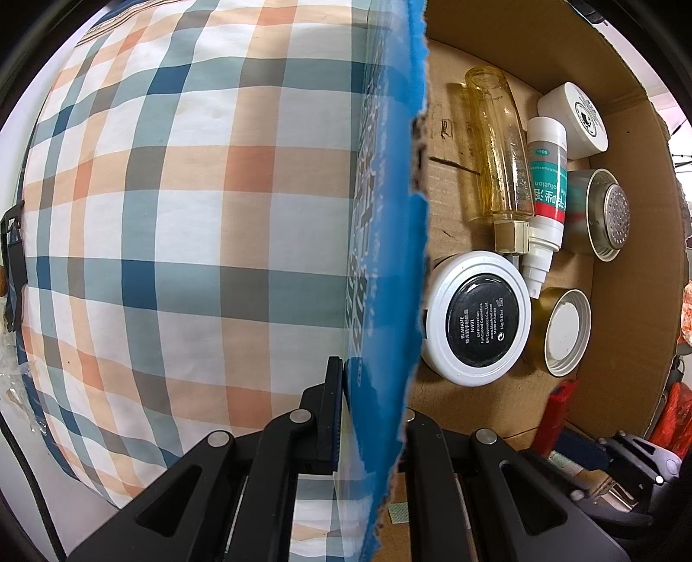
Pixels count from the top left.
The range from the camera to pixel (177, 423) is 14.7 cm.
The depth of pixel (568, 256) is 17.0 cm.
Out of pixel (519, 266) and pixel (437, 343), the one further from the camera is pixel (519, 266).
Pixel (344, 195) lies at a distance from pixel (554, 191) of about 14.3 cm.
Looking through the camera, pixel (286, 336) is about 14.9 cm away.
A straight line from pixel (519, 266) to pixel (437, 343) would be 8.9 cm long.
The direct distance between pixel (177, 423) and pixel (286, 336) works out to 11.2 cm.
